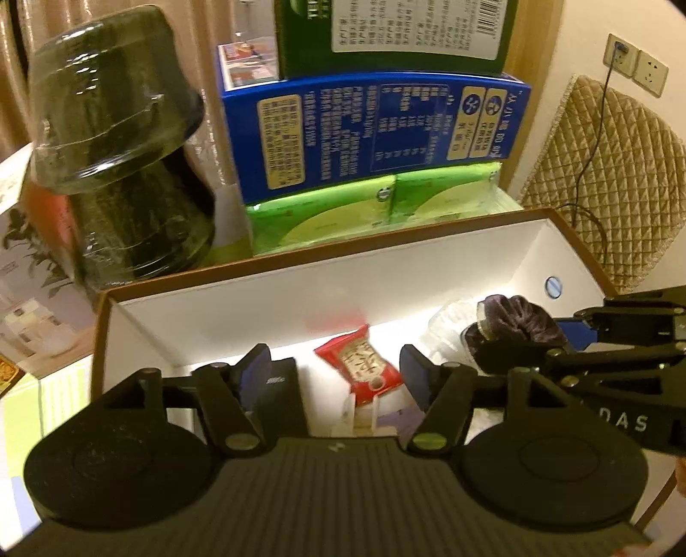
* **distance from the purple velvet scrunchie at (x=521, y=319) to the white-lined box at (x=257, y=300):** 0.161 m
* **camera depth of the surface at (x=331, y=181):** 0.252 m
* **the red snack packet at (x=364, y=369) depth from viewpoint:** 0.234 m
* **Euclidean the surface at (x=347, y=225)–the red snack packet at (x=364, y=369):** 0.126 m
